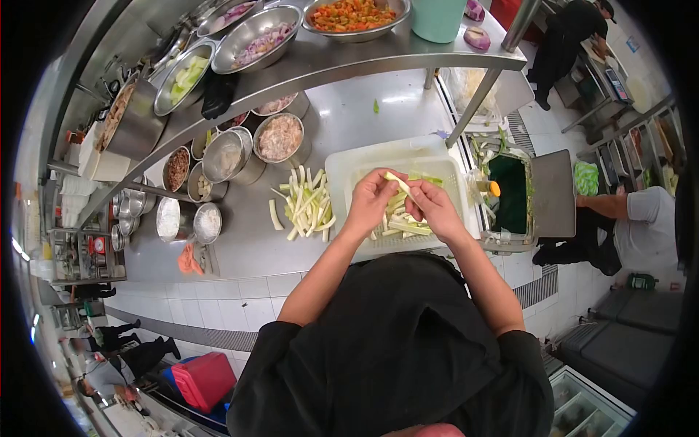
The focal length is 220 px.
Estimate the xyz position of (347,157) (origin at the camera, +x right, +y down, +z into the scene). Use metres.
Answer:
(-0.019, -0.192, 0.688)

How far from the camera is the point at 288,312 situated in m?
0.429

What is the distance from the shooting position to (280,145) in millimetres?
647

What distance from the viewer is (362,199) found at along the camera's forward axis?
0.400m

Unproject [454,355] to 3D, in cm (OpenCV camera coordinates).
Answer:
(11.5, 15.4, 19.8)

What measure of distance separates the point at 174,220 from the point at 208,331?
1.862m

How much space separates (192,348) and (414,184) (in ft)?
9.755

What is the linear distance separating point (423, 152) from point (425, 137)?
0.052m

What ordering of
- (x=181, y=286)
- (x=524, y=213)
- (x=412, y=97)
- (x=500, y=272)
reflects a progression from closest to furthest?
1. (x=412, y=97)
2. (x=524, y=213)
3. (x=500, y=272)
4. (x=181, y=286)

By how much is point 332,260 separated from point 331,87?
69.4 centimetres

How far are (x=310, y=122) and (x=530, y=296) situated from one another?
2168mm

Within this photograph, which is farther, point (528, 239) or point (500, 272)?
point (500, 272)

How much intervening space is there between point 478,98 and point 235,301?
2176 mm

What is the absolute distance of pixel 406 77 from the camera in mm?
733

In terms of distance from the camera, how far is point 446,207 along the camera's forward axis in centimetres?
37.7

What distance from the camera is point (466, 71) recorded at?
0.812 m

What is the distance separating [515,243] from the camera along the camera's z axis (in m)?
0.778

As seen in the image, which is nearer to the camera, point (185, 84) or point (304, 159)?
point (185, 84)

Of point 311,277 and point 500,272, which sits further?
point 500,272

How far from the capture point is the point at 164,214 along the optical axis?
734mm

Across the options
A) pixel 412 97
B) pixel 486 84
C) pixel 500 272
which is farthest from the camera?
pixel 500 272

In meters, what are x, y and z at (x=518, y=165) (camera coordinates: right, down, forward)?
(0.792, -0.257, 0.834)

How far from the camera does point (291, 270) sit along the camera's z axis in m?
0.730
